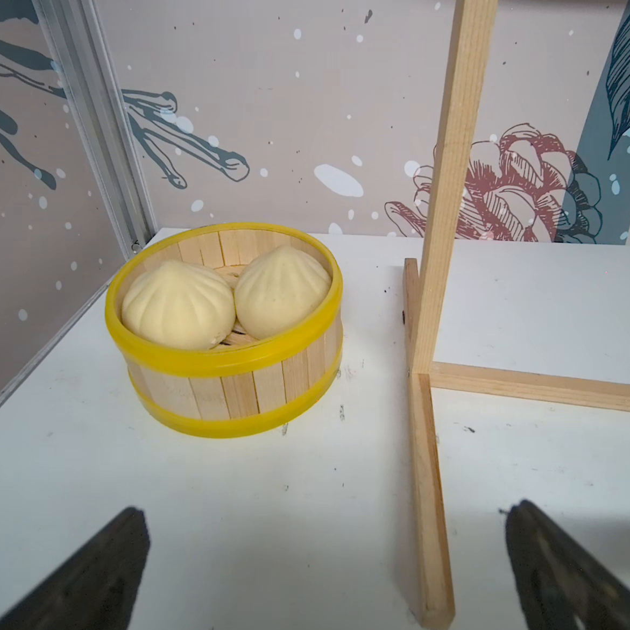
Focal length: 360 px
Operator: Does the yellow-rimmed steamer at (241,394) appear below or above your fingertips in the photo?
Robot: In the photo, the yellow-rimmed steamer at (241,394) is above the fingertips.
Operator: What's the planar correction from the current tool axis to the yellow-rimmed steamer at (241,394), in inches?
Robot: It's 1.9 inches to the left and 1.9 inches down in the gripper's frame.
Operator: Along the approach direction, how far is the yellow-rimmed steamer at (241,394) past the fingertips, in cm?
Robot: That'd be 11.1 centimetres.
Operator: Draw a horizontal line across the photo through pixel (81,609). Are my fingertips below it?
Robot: No.
